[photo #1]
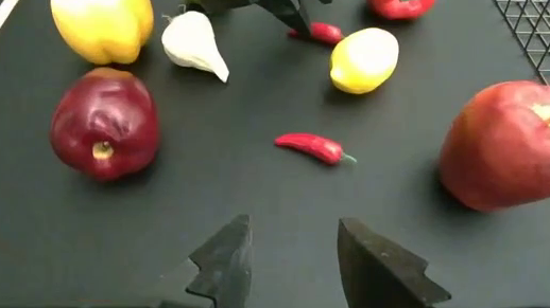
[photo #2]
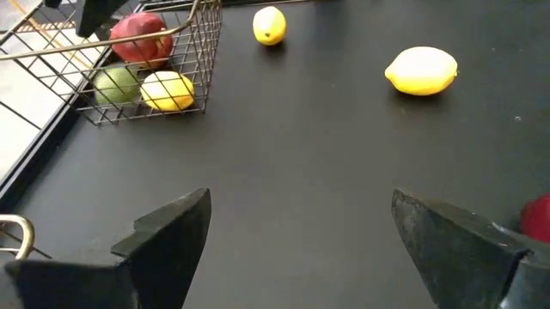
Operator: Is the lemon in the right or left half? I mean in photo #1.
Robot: right
